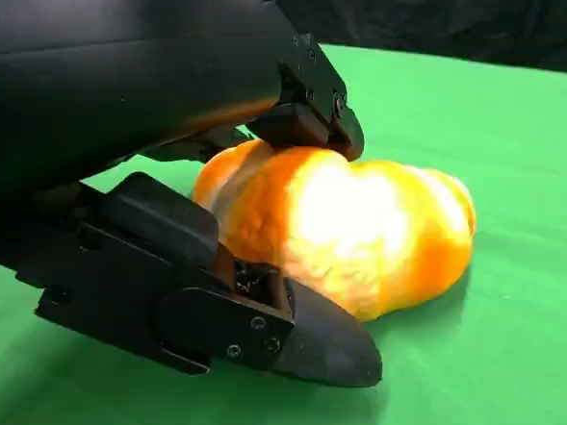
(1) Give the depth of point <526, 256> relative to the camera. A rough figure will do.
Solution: about 156 mm
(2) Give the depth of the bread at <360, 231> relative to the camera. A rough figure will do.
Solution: about 112 mm
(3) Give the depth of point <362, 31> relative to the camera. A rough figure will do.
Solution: about 856 mm
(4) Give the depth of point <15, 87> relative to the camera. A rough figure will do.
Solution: about 52 mm
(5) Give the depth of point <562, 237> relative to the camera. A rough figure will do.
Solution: about 167 mm
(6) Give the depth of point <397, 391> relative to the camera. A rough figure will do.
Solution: about 110 mm
